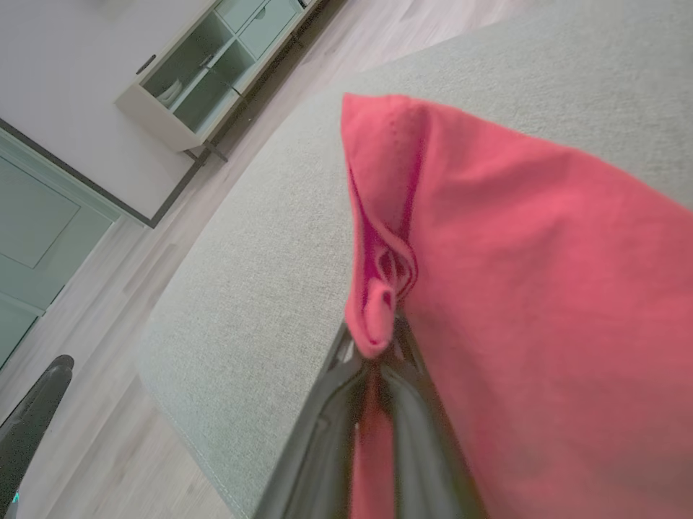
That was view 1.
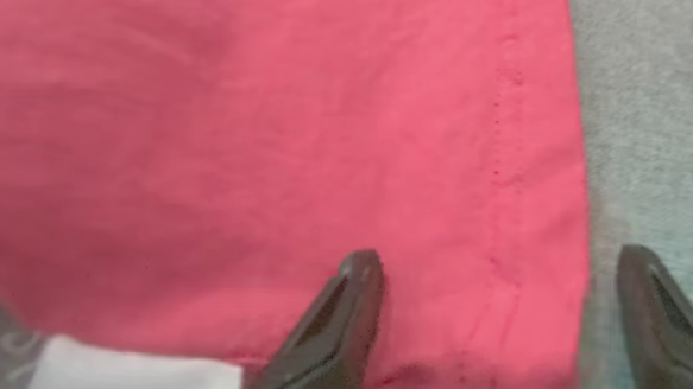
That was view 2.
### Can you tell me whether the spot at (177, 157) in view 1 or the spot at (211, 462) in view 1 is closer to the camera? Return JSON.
{"answer": "spot at (211, 462) in view 1"}

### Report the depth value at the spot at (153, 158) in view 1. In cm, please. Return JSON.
{"answer_cm": 215.2}

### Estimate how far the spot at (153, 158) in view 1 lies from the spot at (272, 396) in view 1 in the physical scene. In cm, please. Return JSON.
{"answer_cm": 228.5}

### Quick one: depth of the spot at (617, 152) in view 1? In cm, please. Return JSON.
{"answer_cm": 16.5}

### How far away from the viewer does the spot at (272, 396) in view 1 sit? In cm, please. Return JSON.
{"answer_cm": 24.2}

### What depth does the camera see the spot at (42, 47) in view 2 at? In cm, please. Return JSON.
{"answer_cm": 11.2}

